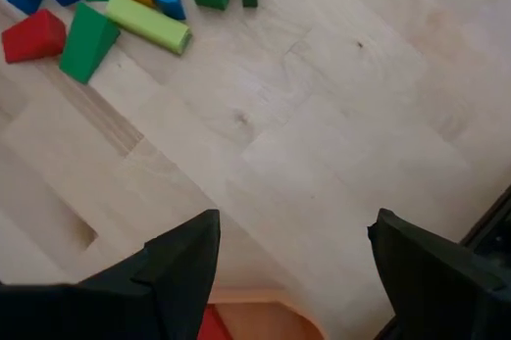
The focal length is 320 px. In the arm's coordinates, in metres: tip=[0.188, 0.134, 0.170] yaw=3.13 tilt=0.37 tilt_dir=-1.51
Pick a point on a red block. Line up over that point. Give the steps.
Red block: at (34, 39)
Where the gripper would land: (286, 186)
Gap right in the picture ~ -0.222 m
Gap up in the picture ~ 0.130 m
Picture right, in the arm's axes = (cos(yaw), sin(yaw)) = (cos(3.13), sin(3.13)) = (-1.000, 0.012)
Picture up, in the arm's axes = (-sin(yaw), cos(yaw)) = (-0.012, -1.000)
Move = gap right * picture right + gap up * picture up = -0.222 * (-1.000, 0.012) + 0.130 * (-0.012, -1.000) = (0.220, -0.133) m
New position = tip + move = (0.188, 0.134) + (0.220, -0.133) = (0.408, 0.001) m
Length of the move = sqrt(0.220**2 + (-0.133)**2) = 0.257 m
Lined up before the move (within 0.02 m)? 0.257 >= 0.02, so no
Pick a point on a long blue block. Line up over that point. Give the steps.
Long blue block: at (172, 1)
Where the gripper would land: (286, 186)
Gap right in the picture ~ -0.098 m
Gap up in the picture ~ 0.160 m
Picture right, in the arm's axes = (cos(yaw), sin(yaw)) = (cos(3.13), sin(3.13)) = (-1.000, 0.012)
Picture up, in the arm's axes = (-sin(yaw), cos(yaw)) = (-0.012, -1.000)
Move = gap right * picture right + gap up * picture up = -0.098 * (-1.000, 0.012) + 0.160 * (-0.012, -1.000) = (0.096, -0.161) m
New position = tip + move = (0.188, 0.134) + (0.096, -0.161) = (0.284, -0.027) m
Length of the move = sqrt(0.096**2 + (-0.161)**2) = 0.187 m
Lined up before the move (within 0.02 m)? 0.187 >= 0.02, so no
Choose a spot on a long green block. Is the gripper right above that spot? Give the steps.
Long green block: at (93, 34)
Where the gripper would land: (286, 186)
Gap right in the picture ~ -0.171 m
Gap up in the picture ~ 0.135 m
Picture right, in the arm's axes = (cos(yaw), sin(yaw)) = (cos(3.13), sin(3.13)) = (-1.000, 0.012)
Picture up, in the arm's axes = (-sin(yaw), cos(yaw)) = (-0.012, -1.000)
Move = gap right * picture right + gap up * picture up = -0.171 * (-1.000, 0.012) + 0.135 * (-0.012, -1.000) = (0.169, -0.137) m
New position = tip + move = (0.188, 0.134) + (0.169, -0.137) = (0.357, -0.003) m
Length of the move = sqrt(0.169**2 + (-0.137)**2) = 0.218 m
Lined up (within 0.02 m)? 0.218 >= 0.02, so no
